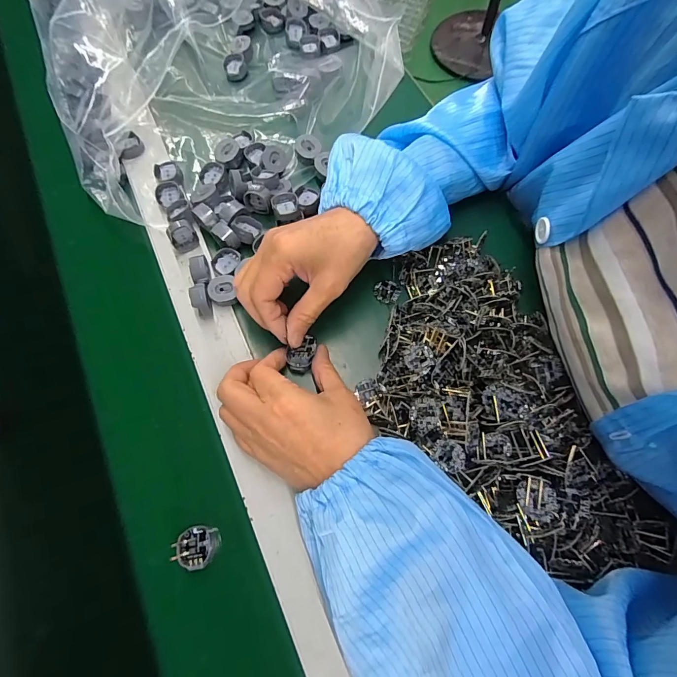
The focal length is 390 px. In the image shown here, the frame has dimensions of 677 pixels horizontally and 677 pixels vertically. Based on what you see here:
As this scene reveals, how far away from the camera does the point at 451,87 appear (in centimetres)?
143.7

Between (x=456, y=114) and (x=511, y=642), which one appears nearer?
(x=511, y=642)

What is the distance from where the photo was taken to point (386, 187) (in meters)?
0.296

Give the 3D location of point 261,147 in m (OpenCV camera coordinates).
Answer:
(-0.081, -0.201, 0.411)

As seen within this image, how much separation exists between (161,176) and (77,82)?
0.166 m

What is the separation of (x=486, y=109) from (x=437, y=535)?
33.8 cm

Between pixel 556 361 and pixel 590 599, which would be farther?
pixel 556 361

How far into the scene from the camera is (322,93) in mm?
441

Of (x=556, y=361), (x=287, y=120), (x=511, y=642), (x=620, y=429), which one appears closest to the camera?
(x=511, y=642)

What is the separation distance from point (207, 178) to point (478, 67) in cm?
147.8

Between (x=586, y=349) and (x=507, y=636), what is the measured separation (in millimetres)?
187

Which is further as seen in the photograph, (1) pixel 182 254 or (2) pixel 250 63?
(2) pixel 250 63

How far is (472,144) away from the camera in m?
0.338

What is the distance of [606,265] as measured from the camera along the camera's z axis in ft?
0.855

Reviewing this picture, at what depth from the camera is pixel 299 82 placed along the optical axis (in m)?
0.433

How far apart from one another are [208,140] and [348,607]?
45.9 cm

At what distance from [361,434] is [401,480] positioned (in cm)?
4.3

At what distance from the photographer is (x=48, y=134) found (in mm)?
1182

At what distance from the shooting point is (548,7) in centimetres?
29.3

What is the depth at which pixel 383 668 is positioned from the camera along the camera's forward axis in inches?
9.29

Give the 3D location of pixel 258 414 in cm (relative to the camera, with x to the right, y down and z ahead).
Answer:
(-5.6, 5.4, 27.7)

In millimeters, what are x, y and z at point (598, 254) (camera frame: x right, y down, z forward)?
(175, -56, 263)

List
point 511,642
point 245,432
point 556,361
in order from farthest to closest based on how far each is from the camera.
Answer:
point 556,361 > point 245,432 > point 511,642
